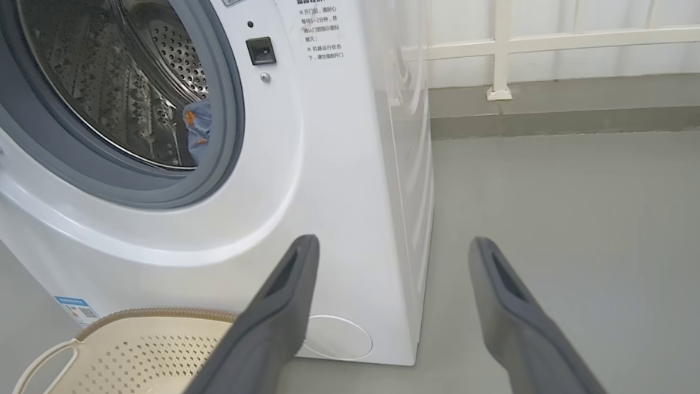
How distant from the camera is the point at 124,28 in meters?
0.65

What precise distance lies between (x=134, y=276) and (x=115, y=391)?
0.606 feet

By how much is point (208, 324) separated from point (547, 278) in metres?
0.53

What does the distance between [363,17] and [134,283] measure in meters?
0.48

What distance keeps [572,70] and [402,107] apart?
3.060 feet

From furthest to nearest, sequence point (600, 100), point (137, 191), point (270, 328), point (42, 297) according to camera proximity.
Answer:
point (600, 100)
point (42, 297)
point (137, 191)
point (270, 328)

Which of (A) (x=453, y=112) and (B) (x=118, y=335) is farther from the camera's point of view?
(A) (x=453, y=112)

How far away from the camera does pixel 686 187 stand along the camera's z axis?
726 mm

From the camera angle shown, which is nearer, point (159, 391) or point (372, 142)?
point (372, 142)

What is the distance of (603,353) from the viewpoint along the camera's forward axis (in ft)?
1.61

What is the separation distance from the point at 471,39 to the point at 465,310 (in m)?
0.77

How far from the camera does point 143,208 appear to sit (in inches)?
18.81

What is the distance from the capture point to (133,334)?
56.8 centimetres

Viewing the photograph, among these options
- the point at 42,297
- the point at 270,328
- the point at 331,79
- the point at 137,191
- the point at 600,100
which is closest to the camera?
the point at 270,328

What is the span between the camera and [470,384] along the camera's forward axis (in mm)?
499

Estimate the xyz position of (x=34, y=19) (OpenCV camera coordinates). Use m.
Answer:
(-0.377, -0.212, 0.459)

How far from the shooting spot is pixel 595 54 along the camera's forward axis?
1018mm

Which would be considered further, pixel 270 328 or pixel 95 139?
pixel 95 139

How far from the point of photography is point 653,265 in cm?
58.7

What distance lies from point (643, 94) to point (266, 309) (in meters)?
1.24

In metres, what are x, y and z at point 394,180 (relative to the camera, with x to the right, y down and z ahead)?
(0.045, -0.016, 0.371)

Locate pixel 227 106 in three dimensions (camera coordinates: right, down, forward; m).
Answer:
(-0.112, -0.084, 0.356)

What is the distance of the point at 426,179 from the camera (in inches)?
25.58
